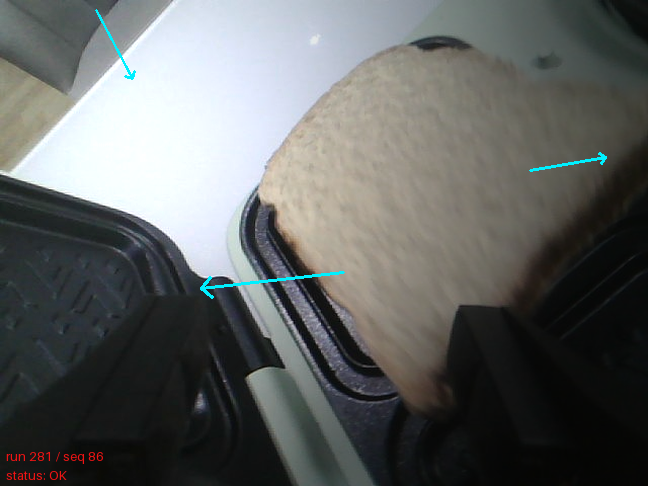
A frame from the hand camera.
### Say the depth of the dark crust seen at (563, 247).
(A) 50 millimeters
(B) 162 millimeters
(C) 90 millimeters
B

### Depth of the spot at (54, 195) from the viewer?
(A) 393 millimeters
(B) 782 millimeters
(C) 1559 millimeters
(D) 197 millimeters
D

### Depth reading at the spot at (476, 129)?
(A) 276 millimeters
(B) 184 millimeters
B

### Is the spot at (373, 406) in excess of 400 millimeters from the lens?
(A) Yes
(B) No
B

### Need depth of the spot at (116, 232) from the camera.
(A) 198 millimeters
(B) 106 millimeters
A

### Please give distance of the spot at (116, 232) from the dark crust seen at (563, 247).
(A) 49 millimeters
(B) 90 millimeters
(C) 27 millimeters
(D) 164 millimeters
D

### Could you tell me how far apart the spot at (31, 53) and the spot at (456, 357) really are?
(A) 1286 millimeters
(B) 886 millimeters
A

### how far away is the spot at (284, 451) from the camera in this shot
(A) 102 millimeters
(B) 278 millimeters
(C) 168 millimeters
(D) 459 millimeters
C

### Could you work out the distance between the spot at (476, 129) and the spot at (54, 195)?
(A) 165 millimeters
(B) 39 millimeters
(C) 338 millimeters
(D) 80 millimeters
A

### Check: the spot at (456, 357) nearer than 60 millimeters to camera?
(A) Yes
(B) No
B

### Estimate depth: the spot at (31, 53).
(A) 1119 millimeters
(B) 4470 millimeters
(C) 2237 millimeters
A

